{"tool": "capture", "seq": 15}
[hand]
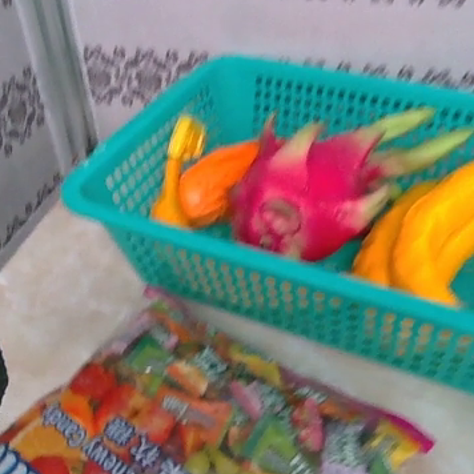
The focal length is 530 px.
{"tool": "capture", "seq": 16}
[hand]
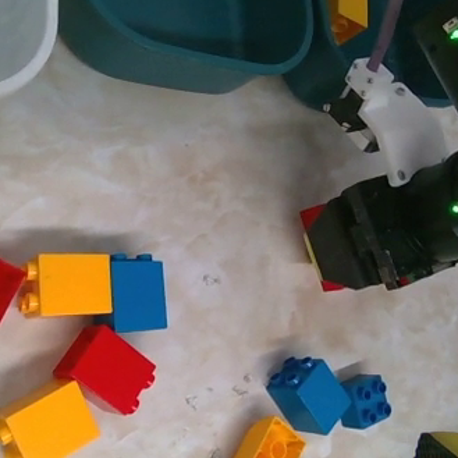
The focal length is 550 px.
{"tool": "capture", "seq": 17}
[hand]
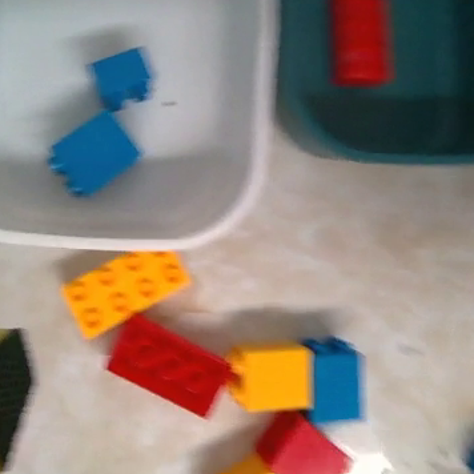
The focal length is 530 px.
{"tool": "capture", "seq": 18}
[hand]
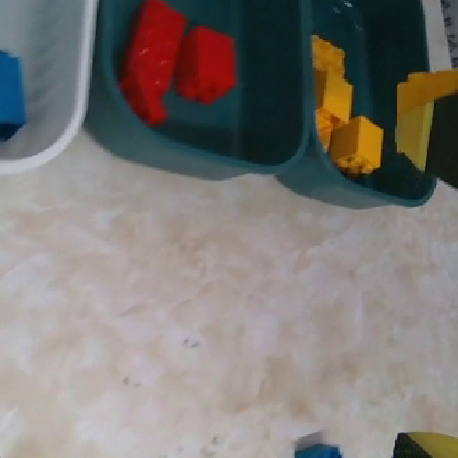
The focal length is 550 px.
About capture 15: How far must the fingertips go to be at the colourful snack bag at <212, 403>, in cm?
approximately 21.8 centimetres
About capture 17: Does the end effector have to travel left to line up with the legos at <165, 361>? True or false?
true
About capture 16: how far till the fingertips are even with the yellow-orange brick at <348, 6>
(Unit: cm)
approximately 40.1 centimetres
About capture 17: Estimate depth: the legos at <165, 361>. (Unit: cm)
approximately 28.7 centimetres
